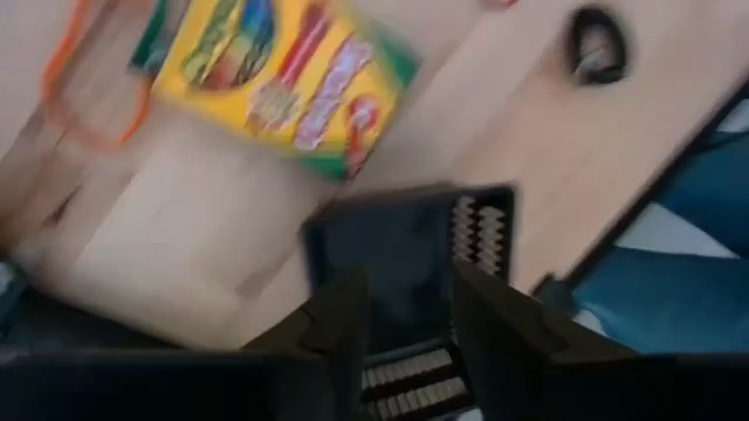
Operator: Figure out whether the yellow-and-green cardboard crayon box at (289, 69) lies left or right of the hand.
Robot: Left
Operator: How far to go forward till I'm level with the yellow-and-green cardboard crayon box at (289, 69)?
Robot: 0.082 m
